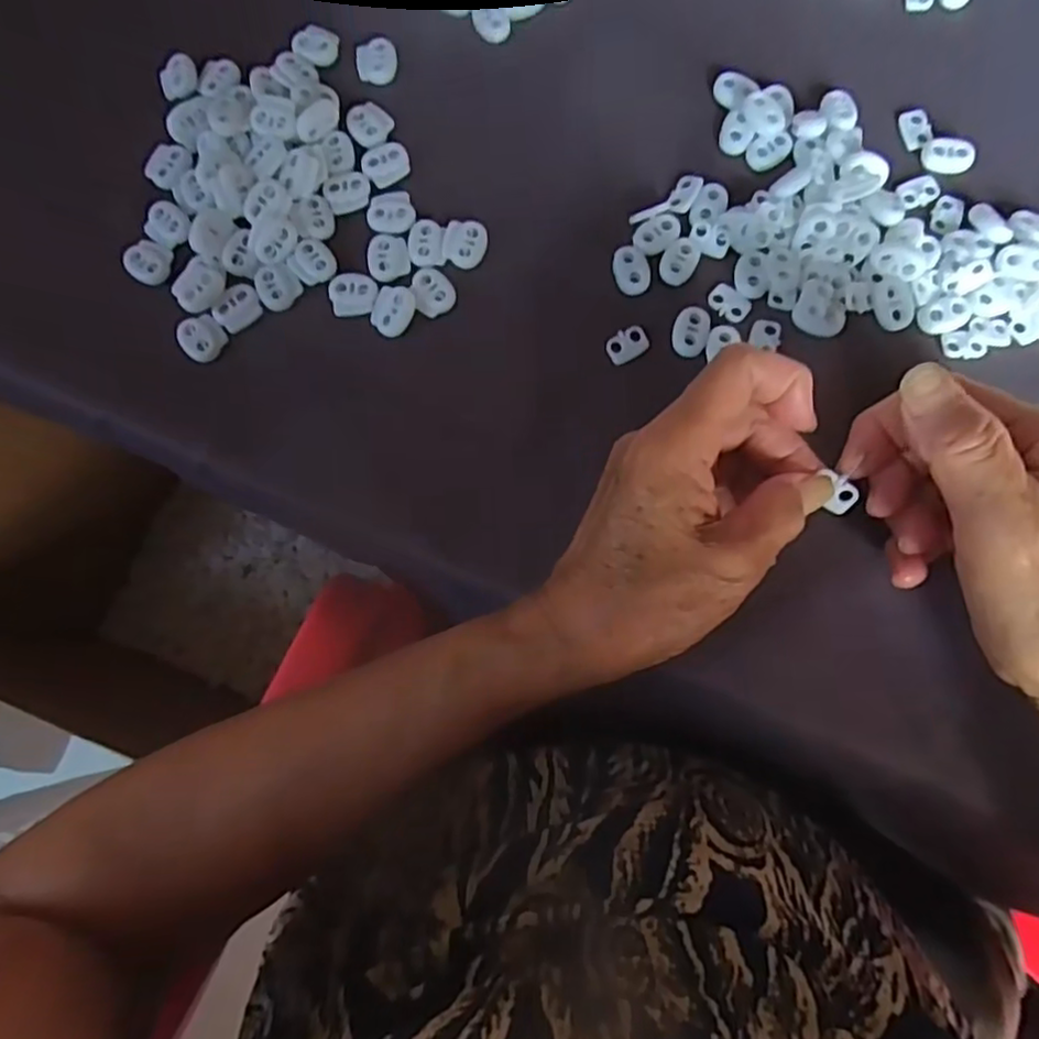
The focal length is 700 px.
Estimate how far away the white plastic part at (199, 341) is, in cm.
32.2
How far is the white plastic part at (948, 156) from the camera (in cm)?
31.9
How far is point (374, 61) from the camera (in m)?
0.34
